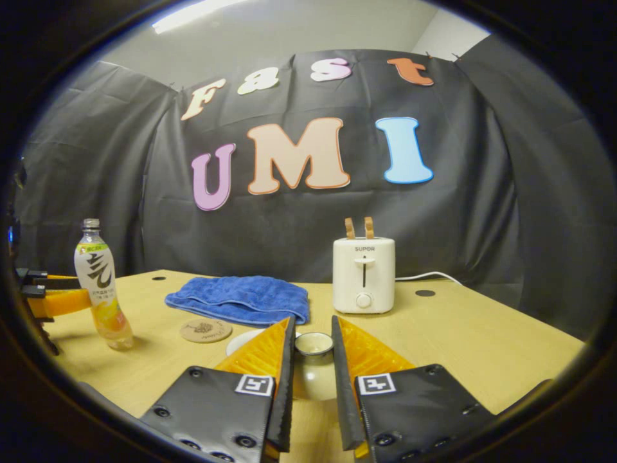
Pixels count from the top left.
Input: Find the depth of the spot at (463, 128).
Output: Approximately 53.0 cm.
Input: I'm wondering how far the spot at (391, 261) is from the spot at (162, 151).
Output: Approximately 119.5 cm.
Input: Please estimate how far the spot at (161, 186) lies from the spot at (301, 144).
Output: Approximately 72.1 cm.
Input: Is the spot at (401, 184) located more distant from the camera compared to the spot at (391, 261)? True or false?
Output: True.
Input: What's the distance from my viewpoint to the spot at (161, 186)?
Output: Approximately 81.1 cm.
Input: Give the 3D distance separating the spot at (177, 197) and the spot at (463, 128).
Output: Approximately 129.7 cm.
